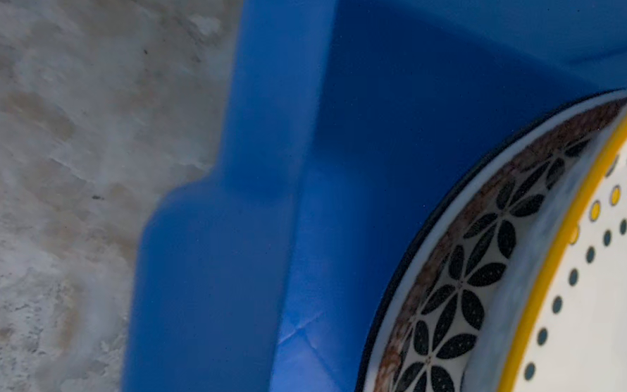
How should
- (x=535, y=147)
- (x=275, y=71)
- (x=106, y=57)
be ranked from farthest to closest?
(x=106, y=57) > (x=535, y=147) > (x=275, y=71)

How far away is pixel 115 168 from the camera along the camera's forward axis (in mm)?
164

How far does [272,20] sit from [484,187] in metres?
0.069

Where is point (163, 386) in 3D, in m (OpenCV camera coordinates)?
(-0.020, 0.025, 0.073)

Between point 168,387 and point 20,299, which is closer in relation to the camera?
point 168,387

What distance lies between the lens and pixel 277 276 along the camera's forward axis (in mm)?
73

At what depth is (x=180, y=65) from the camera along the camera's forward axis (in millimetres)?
164

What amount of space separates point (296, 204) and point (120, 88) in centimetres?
10.7

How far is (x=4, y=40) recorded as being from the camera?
15.9 centimetres

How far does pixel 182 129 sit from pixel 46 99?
0.109ft

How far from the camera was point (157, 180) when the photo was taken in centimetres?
16.6

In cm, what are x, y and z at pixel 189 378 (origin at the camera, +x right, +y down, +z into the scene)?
(-1.7, 2.5, 7.3)

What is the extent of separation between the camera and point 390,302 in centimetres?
11.5

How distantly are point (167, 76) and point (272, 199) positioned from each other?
0.103 m

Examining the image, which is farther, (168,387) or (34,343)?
(34,343)

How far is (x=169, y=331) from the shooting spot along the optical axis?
0.237 ft

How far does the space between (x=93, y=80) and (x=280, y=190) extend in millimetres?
108

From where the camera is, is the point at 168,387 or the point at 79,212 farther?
the point at 79,212

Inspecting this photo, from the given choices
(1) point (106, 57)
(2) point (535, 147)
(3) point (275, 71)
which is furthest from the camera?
(1) point (106, 57)

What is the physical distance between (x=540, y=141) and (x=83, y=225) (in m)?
0.134

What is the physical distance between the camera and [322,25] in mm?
72

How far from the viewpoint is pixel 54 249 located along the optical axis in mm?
164

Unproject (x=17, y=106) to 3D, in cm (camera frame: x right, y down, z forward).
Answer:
(-7.6, -2.1, 16.0)
